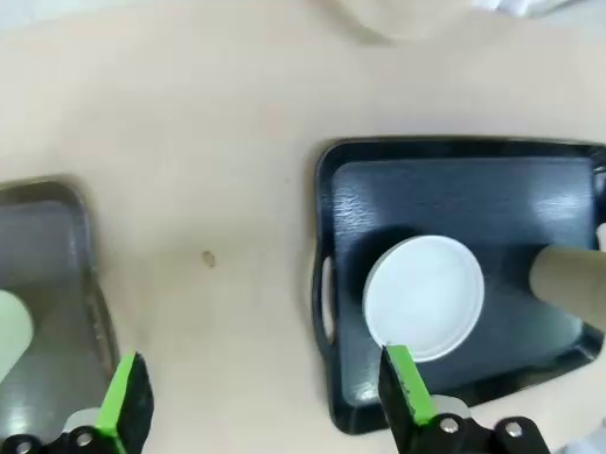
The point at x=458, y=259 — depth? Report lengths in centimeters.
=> 36.4 cm.
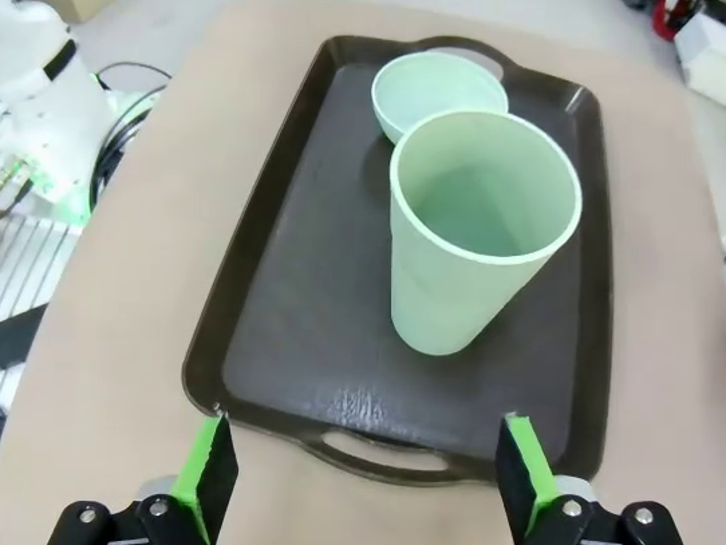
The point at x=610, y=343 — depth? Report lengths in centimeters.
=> 31.3 cm.
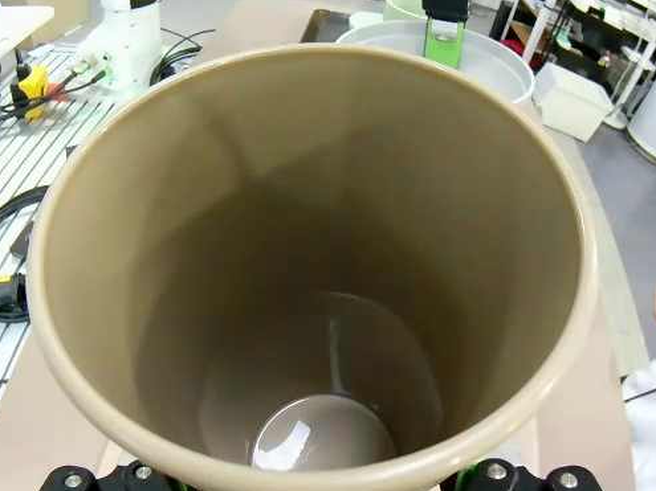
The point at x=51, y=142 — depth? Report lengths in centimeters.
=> 74.1 cm.
